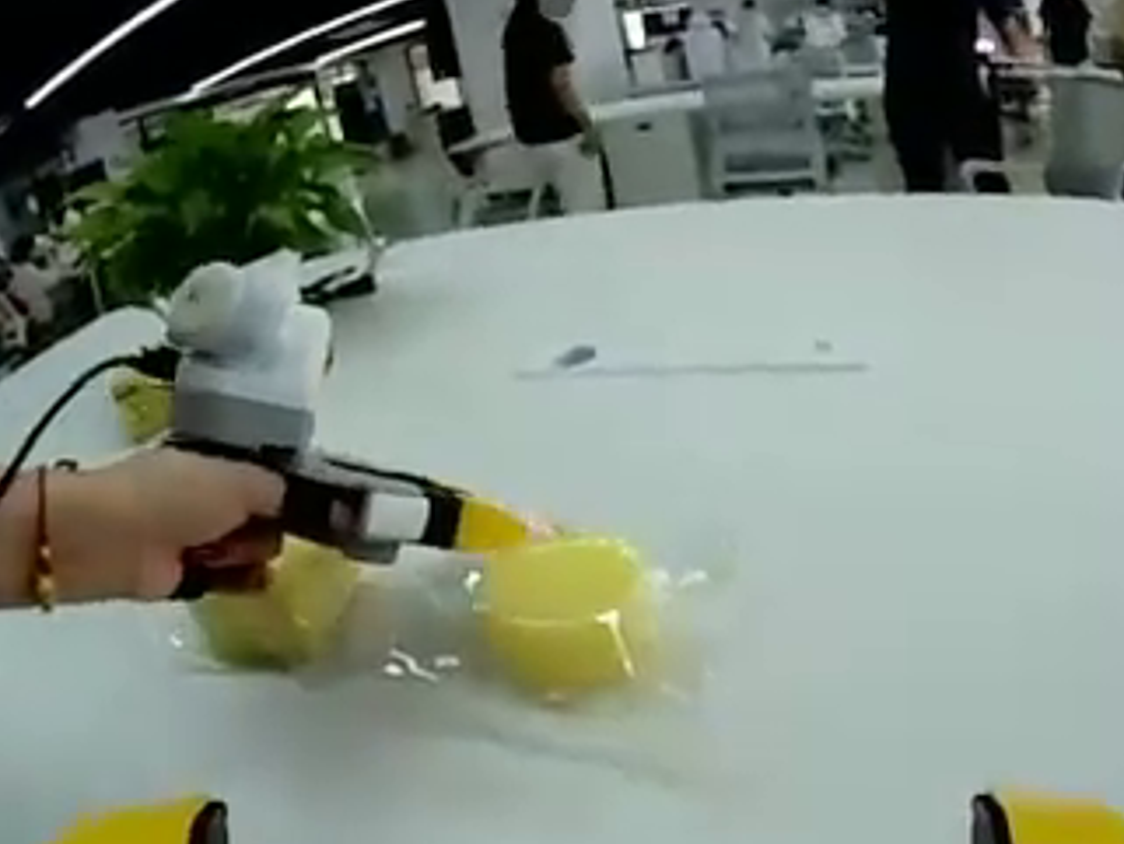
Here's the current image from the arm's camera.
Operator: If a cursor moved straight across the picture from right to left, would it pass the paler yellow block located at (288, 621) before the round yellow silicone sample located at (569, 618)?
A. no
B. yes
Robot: A. no
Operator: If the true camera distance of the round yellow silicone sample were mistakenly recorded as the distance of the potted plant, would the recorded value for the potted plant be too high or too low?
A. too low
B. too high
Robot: A. too low
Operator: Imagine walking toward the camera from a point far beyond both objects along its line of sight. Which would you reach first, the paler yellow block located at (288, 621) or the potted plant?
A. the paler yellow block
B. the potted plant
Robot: B. the potted plant
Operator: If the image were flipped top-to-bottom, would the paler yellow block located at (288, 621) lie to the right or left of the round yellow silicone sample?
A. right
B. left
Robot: B. left
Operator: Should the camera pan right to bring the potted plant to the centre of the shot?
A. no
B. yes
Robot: A. no
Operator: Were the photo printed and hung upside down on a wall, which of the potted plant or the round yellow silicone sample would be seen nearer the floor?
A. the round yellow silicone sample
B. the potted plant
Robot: B. the potted plant
